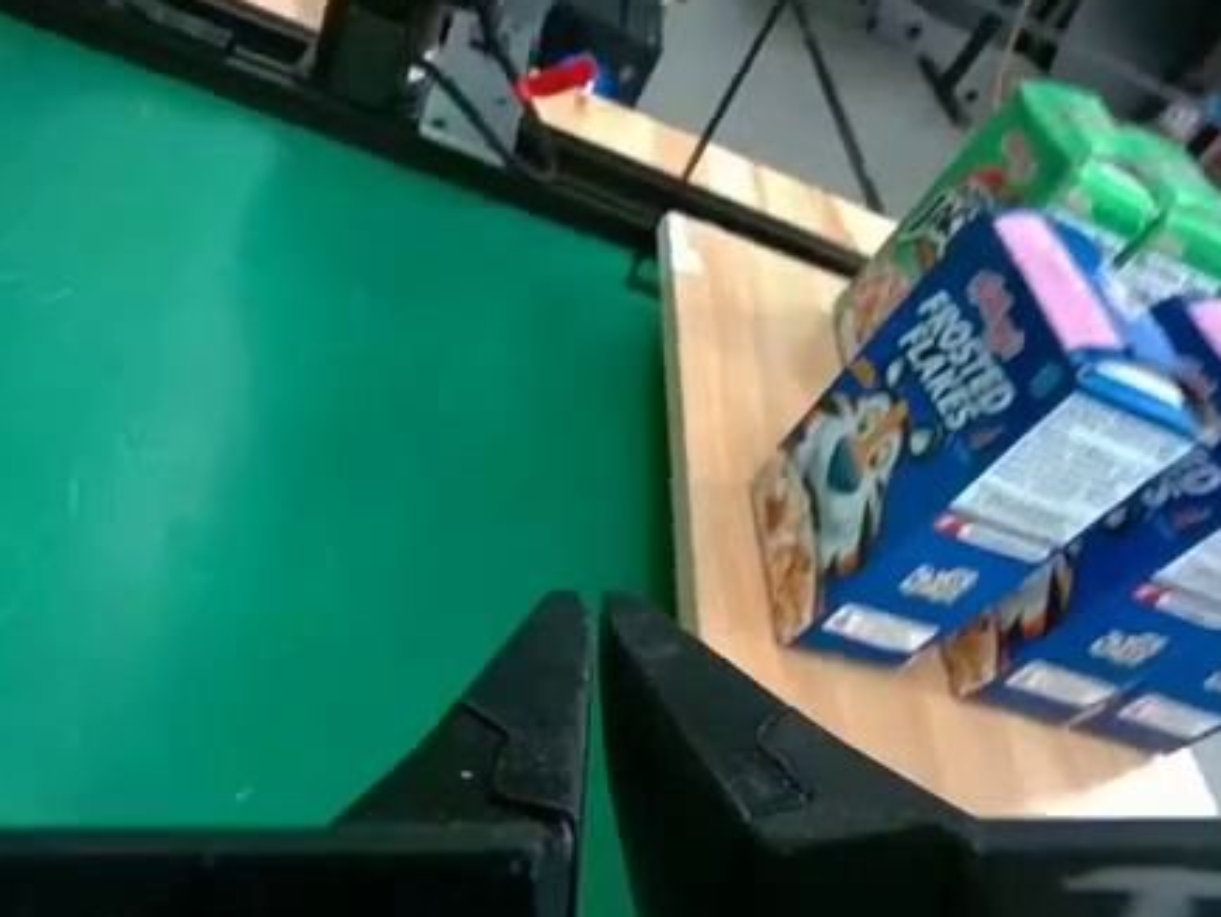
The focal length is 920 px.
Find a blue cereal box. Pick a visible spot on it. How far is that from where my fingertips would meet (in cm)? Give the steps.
Where the fingertips would meet: at (610, 643), depth ≈ 10.9 cm
Blue cereal box: at (994, 423), depth ≈ 21.9 cm
Ahead = object depth - fingertip depth = 21.9 - 10.9 = 11.0 cm
Right of the fingertips ≈ 10.4 cm
Down from the fingertips ≈ -3.4 cm
Total distance = sqrt(ahead^2 + right^2 + down^2) = sqrt(11.0^2 + 10.4^2 + (-3.4)^2) = 15.5 cm
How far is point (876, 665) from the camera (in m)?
0.29
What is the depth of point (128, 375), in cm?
31.6
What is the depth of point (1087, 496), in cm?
22.2
